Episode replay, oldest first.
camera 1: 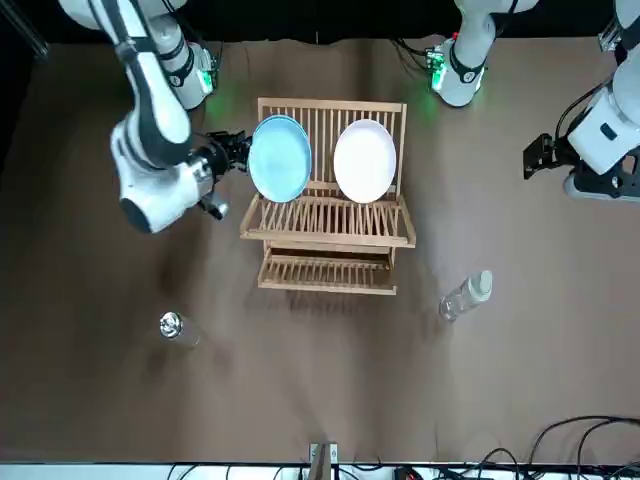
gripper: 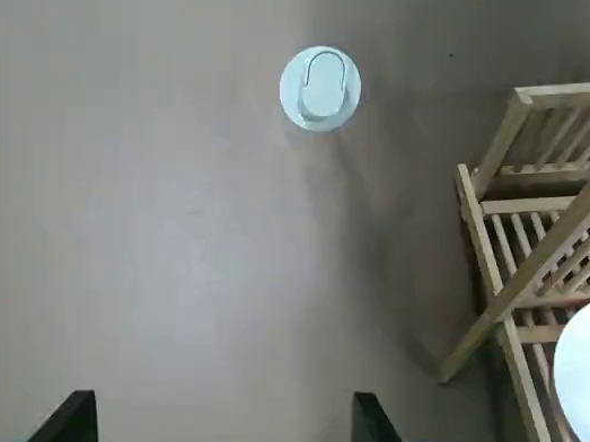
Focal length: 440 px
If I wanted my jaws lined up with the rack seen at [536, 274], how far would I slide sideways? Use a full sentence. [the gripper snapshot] Lining my fingers up with the rack seen at [536, 274] takes a sideways move of 24.9 centimeters to the right.
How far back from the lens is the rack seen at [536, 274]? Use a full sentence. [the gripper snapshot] The distance from the camera to the rack seen at [536, 274] is 37.0 centimeters.
